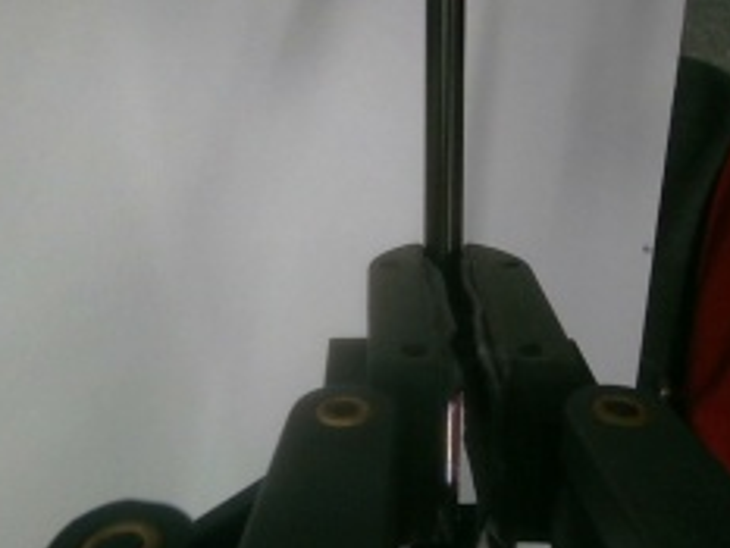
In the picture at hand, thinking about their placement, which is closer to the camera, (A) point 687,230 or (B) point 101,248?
(B) point 101,248

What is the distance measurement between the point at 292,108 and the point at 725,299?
174 millimetres

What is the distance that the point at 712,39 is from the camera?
1.184 meters

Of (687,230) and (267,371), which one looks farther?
(687,230)

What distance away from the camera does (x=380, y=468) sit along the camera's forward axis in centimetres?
6.2

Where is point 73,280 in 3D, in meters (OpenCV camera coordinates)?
(-0.076, 0.002, 0.178)

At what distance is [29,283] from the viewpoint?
0.578ft

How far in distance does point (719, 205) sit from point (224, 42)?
0.210m

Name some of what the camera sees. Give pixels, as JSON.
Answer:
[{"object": "rod", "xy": [443, 73]}]

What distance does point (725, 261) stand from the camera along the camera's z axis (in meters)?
0.262

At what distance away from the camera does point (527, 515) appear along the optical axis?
0.253ft

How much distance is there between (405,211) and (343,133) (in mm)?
31

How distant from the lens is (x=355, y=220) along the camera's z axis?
194 mm

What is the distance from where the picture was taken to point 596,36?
0.230 meters

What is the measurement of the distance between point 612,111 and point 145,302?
15.6 centimetres

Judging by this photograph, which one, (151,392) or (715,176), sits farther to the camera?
(715,176)

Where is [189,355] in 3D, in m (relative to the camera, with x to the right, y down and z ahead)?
(-0.045, 0.021, 0.175)

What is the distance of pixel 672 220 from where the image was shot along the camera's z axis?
0.908 ft
